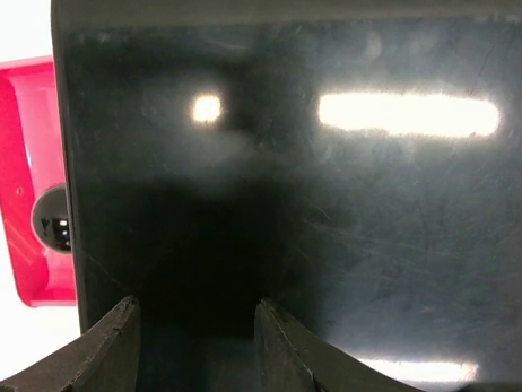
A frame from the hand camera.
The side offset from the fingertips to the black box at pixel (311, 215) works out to 3.6 centimetres right.
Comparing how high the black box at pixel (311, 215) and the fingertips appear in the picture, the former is higher.
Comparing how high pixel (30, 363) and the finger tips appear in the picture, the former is lower.
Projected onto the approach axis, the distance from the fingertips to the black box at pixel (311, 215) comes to 1.7 centimetres.
